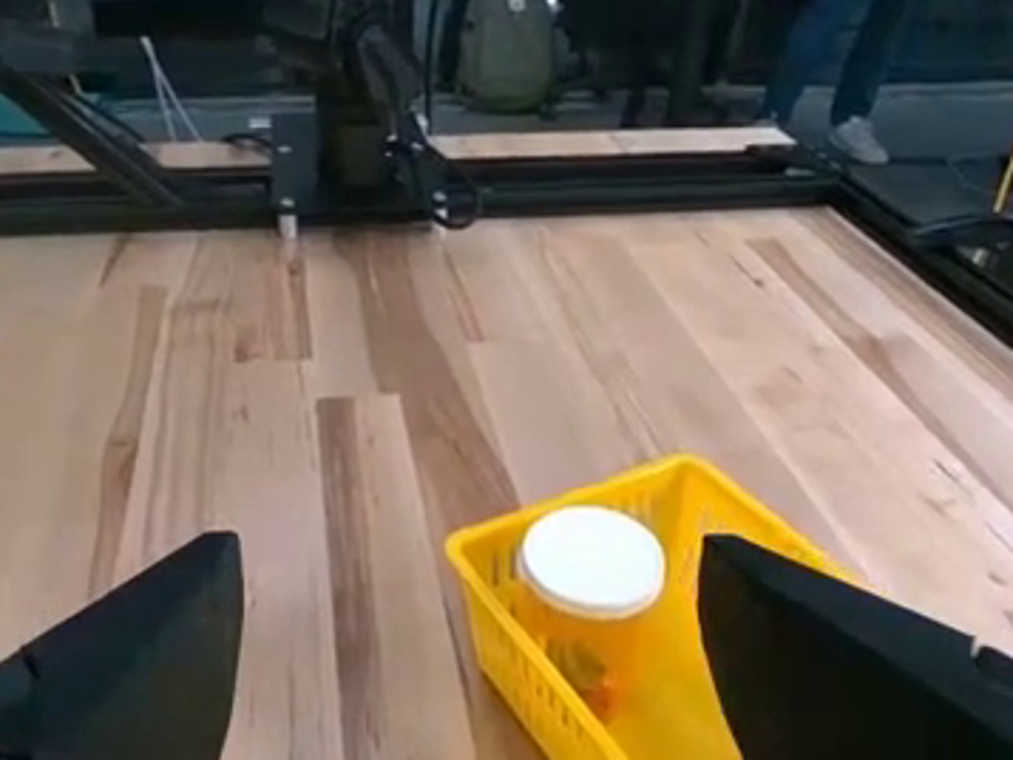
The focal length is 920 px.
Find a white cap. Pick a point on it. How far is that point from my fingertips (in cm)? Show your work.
Where the fingertips would meet: at (485, 569), depth ≈ 10.9 cm
White cap: at (591, 554), depth ≈ 29.3 cm
Forward = object depth − fingertip depth = 29.3 − 10.9 = 18.4 cm
Right of the fingertips ≈ 5.2 cm
Down from the fingertips ≈ 2.7 cm
Straight-line distance = √(forward² + right² + down²) = √(18.4² + 5.2² + 2.7²) = 19.3 cm
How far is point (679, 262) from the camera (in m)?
0.625
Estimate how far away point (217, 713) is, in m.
0.095
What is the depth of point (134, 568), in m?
0.382
